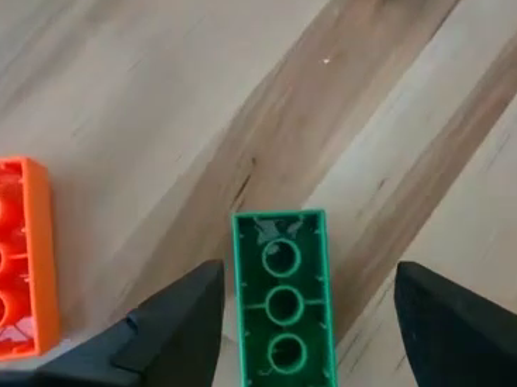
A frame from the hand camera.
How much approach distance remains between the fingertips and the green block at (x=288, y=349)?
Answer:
3 cm
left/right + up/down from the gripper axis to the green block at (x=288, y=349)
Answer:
left 1 cm, down 5 cm
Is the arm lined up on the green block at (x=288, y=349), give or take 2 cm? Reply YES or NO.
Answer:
NO
